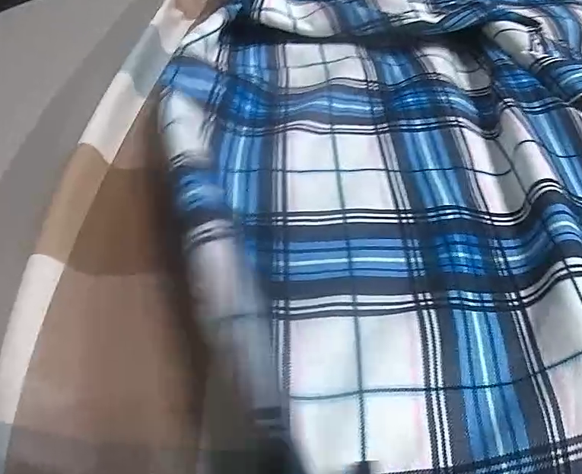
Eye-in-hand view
How far does the spot at (179, 320) lie from the point of view of this shot? Roughly is fine. Reply in plain English.
Answer:
Approximately 137 millimetres.
Please tell me the depth of the spot at (401, 424) as seen from the camera. Roughly is fine. Reply in plain English.
Answer:
Depth: 108 millimetres.
Let me know how far beyond the spot at (185, 286) the spot at (23, 16) sits along the viewing direction. Roughly is fine. Reply in plain English.
Answer:
I'd say 114 millimetres.
How far is the spot at (163, 234) to the spot at (401, 424)? Roughly is fine. Reply in plain English.
Answer:
Roughly 101 millimetres.
Now determine: the spot at (163, 234) or the spot at (275, 444), which is farther from the camera? Reply in plain English.
Answer:
Probably the spot at (163, 234).
need distance the spot at (185, 286) to the spot at (275, 444)
Roughly is fine. Reply in plain English.
Answer:
60 millimetres
